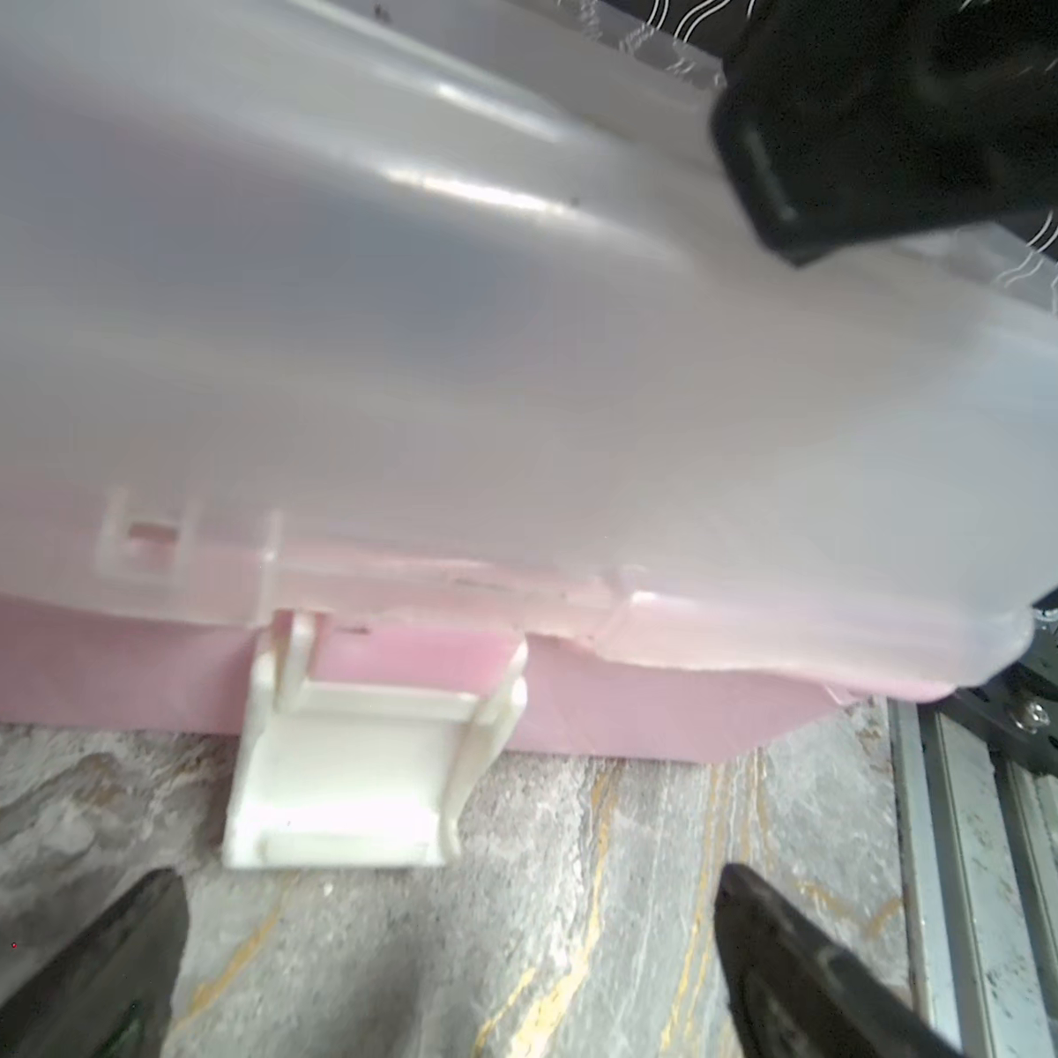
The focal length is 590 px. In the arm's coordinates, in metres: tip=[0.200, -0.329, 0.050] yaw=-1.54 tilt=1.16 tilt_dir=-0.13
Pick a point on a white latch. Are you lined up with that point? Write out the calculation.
White latch: pixel (365, 762)
Where the gripper would land if it went straight down: (404, 868)
Gap right in the picture ≈ -0.013 m
Gap up in the picture ≈ 0.013 m
Picture right, in the arm's axes = (cos(yaw), sin(yaw)) = (cos(-1.54), sin(-1.54)) = (0.031, -1.000)
Picture up, in the arm's axes = (-sin(yaw), cos(yaw)) = (1.000, 0.031)
Move = gap right · picture right + gap up · picture up = -0.013 · (0.031, -1.000) + 0.013 · (1.000, 0.031) = (0.013, 0.013) m
Target = tip + move = (0.200, -0.329) + (0.013, 0.013) = (0.213, -0.316) m
Distance to move = √(0.013² + 0.013²) = 0.018 m
Lined up (within 0.02 m)? 0.018 < 0.02, so yes
